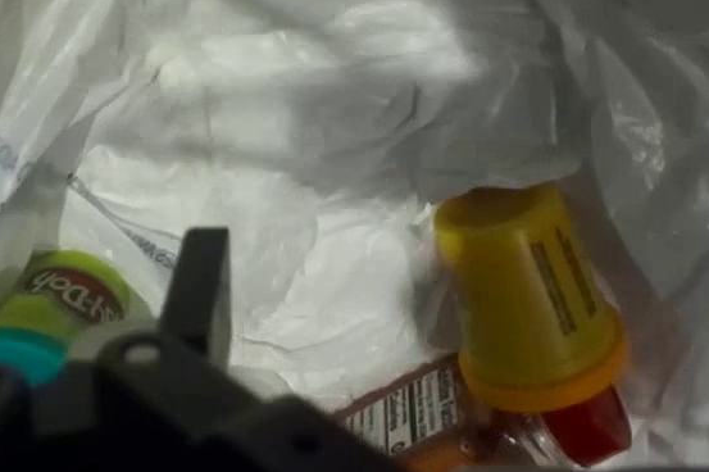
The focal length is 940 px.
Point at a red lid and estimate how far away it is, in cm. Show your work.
Location: (591, 432)
Endpoints: (558, 442), (626, 416)
Apparent size = √((626 − 558)² + (442 − 416)²) = 73 px
True size ≈ 2.3 cm
Depth = focal length × true size ÷ apparent size = 940 × 2.3 ÷ 73 = 29.6 cm
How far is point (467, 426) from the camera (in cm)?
29.4
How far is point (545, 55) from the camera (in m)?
0.257
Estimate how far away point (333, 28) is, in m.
0.265
